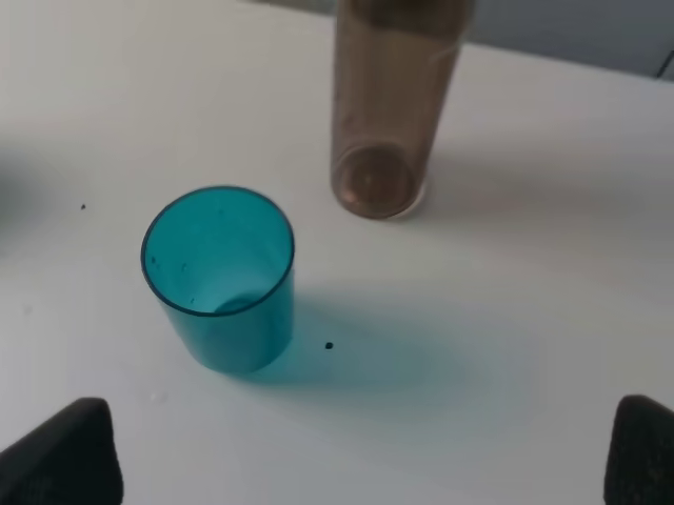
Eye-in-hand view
Give a pixel on any cup, and its distance along the optical axis in cm. Answer in JSON.
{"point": [219, 276], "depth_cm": 38.6}

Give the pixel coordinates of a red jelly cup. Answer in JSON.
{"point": null}

Which one is closer up, point x=173, y=22 or point x=47, y=403? Answer in JSON.
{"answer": "point x=47, y=403"}

